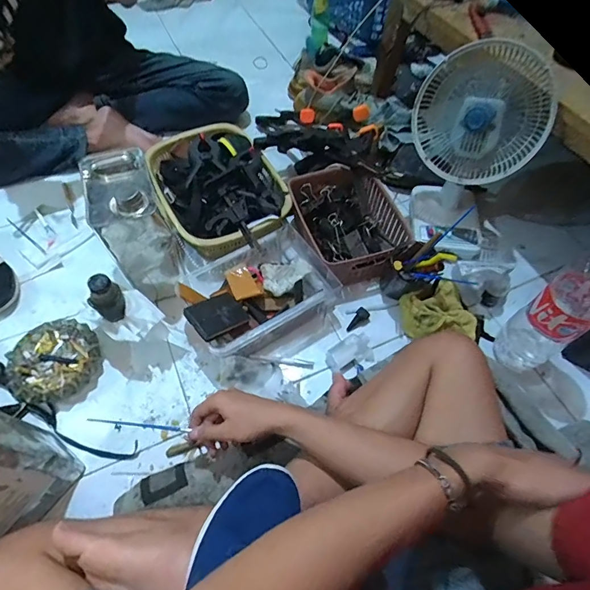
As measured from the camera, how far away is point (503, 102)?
656 millimetres

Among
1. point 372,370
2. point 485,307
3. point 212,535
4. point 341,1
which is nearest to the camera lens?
point 212,535

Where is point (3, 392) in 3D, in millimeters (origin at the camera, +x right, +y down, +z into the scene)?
(-500, 167, 669)

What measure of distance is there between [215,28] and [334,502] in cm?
154.9

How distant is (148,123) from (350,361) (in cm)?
80.9

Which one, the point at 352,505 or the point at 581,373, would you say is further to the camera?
the point at 581,373

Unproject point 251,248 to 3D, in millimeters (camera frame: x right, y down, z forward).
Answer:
(-81, -86, 727)

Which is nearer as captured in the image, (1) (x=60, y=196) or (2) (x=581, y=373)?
(2) (x=581, y=373)

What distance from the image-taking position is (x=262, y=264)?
2.525ft

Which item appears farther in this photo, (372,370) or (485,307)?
(485,307)

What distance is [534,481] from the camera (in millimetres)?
332

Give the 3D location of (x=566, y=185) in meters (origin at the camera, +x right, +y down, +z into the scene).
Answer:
(0.660, -0.267, 0.947)

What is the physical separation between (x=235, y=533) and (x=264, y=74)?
1207 millimetres

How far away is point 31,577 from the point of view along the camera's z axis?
17.27 inches

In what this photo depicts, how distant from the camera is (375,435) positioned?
485mm

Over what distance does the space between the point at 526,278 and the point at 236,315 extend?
1.985 feet

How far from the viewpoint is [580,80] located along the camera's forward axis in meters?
0.63

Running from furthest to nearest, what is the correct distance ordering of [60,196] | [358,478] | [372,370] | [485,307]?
[60,196], [485,307], [372,370], [358,478]

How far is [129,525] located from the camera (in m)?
0.48

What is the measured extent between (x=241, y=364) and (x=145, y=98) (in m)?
0.76

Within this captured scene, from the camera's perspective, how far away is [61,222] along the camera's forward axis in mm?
866

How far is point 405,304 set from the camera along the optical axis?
0.72 m

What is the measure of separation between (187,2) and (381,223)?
46.38 inches
